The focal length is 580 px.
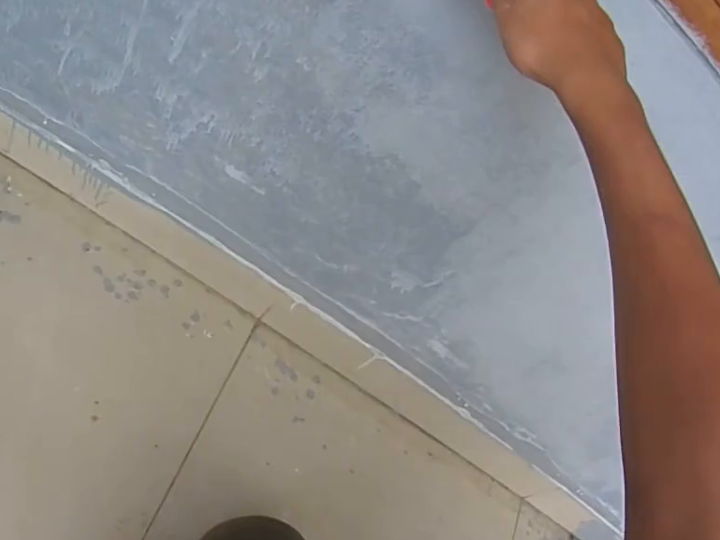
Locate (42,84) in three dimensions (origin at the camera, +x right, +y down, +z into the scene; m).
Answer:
(-0.396, -0.258, 0.642)

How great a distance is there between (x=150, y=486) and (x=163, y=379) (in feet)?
0.477

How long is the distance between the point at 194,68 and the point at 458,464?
0.736m

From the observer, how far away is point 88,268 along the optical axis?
0.737 meters

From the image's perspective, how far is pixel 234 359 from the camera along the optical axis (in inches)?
31.18

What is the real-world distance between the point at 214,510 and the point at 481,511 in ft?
1.599

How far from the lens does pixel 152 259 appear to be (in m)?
0.801

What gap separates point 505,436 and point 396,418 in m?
0.188

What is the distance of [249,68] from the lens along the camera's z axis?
579mm

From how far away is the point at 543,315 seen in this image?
70.6 cm

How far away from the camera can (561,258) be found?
0.641 meters

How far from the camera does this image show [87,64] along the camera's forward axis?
61.5 cm

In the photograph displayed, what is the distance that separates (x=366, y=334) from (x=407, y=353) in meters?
0.066

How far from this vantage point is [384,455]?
86.1 centimetres

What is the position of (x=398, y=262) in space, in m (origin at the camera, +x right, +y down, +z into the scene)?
(0.048, -0.009, 0.717)

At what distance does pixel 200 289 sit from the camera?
817 mm

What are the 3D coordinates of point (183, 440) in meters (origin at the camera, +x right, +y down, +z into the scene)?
(-0.225, 0.220, 0.695)
